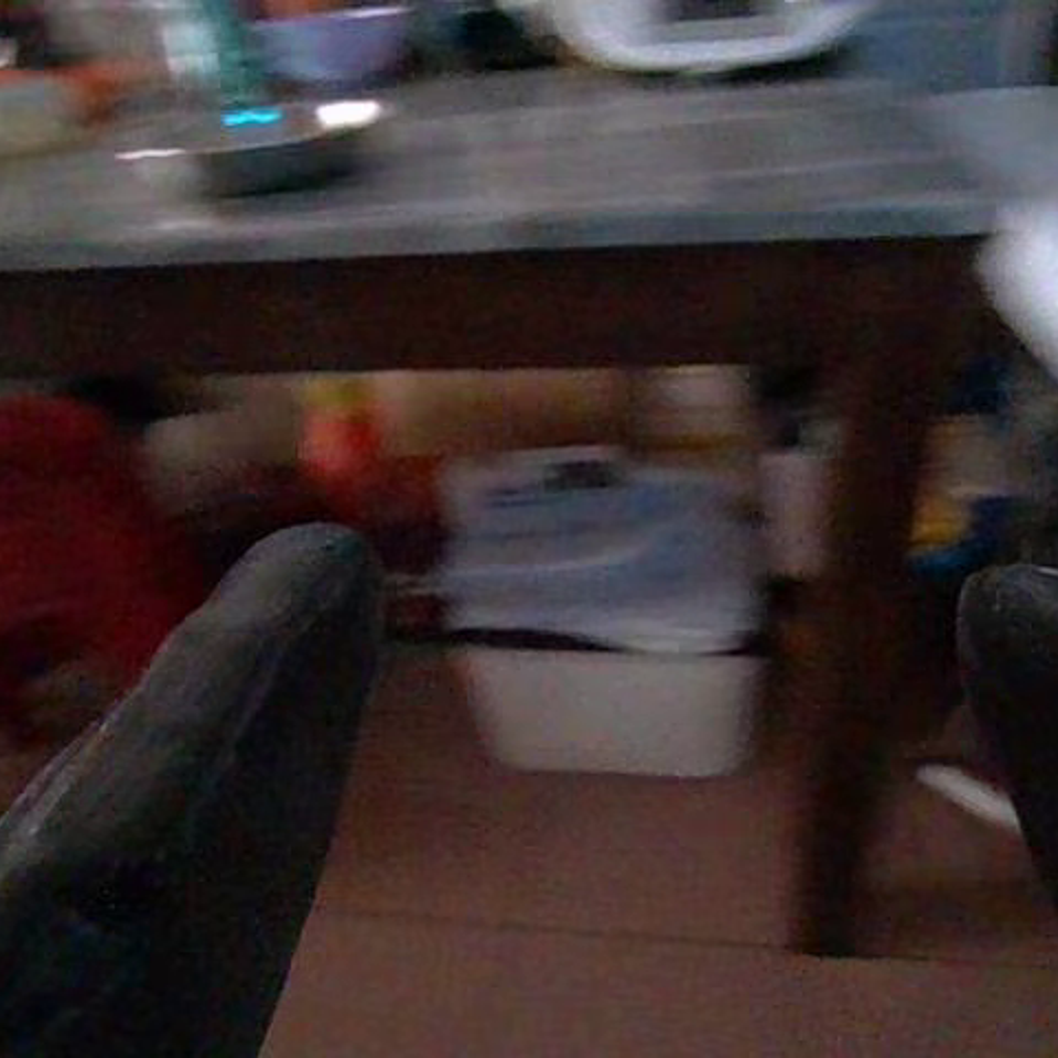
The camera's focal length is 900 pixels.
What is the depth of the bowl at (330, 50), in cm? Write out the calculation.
Actual size ≈ 13.7 cm
Opposite edges: (267, 59), (407, 40)
Size in the image = √((407 − 267)² + (59 − 40)²) = 141 px
Distance = focal length × actual size ÷ size in the image = 900 × 13.7 ÷ 141 = 87.4 cm
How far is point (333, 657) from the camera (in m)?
0.084
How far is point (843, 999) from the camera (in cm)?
81.6
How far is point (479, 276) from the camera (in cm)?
45.7
